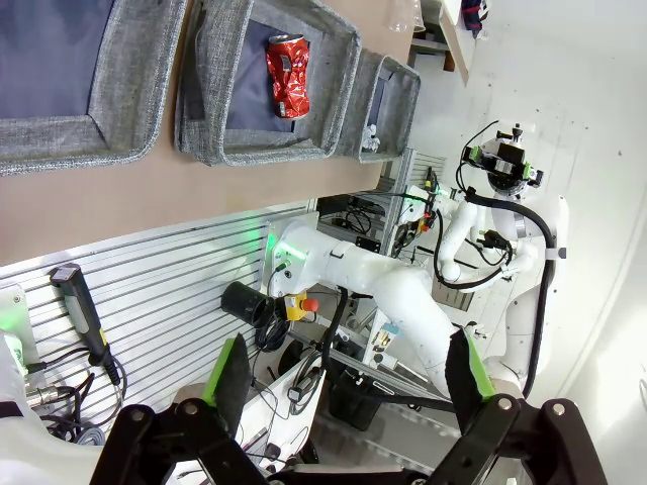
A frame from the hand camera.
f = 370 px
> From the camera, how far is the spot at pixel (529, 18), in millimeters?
I'd estimate 2619mm.
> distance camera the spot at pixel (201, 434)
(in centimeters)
Estimated at 8.7cm.
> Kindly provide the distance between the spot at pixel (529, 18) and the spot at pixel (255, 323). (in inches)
~142.3in
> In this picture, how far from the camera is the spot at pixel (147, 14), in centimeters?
Approximately 28.0cm.
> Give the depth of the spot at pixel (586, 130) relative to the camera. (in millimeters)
Close to 2686mm.
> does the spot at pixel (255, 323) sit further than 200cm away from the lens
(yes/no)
No
